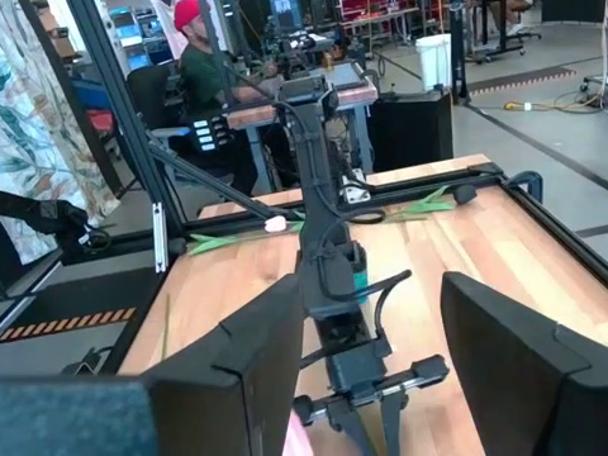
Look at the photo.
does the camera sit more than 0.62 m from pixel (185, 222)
Yes.

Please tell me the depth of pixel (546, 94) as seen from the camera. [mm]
About 3642 mm.

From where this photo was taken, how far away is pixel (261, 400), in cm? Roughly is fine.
About 7 cm.

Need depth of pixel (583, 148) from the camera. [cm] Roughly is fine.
About 268 cm.

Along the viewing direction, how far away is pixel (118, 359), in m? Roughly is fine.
About 0.64 m.

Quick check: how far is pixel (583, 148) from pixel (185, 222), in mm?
About 2841 mm.

